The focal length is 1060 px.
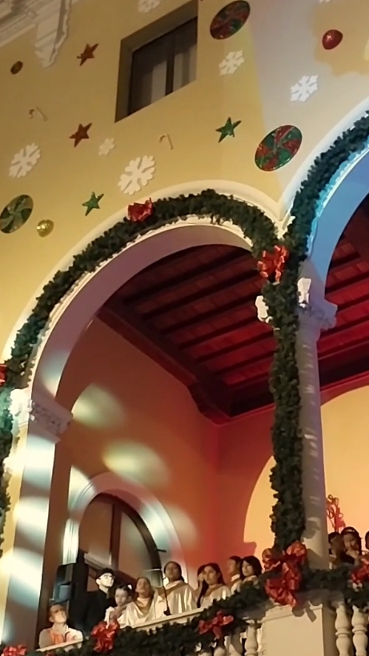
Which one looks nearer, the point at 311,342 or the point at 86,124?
the point at 311,342

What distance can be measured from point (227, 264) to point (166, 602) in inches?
160

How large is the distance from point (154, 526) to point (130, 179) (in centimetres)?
393

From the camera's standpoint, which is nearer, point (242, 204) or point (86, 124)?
point (242, 204)

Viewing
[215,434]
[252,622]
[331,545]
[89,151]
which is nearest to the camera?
[252,622]

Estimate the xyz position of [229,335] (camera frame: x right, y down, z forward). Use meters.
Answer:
(0.51, 0.09, 11.98)

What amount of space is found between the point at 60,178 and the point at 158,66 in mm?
1459

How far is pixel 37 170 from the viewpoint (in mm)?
10311

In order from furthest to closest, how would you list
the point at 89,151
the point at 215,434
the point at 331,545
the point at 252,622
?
the point at 215,434
the point at 89,151
the point at 331,545
the point at 252,622

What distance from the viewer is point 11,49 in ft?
38.0

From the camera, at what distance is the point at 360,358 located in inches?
464

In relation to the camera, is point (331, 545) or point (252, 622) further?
point (331, 545)

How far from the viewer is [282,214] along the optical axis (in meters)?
8.09

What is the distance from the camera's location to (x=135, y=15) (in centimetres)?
1063

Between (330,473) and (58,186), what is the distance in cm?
418

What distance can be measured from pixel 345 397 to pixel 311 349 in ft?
13.8

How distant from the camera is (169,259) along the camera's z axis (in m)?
10.8

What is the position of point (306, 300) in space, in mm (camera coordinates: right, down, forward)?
(889, -198, 7700)

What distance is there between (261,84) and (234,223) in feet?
4.56

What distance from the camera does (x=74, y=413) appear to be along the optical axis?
1059cm

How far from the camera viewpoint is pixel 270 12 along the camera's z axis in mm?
9369

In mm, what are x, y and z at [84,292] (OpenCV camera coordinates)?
(-854, -300, 9116)

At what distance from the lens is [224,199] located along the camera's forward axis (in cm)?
846
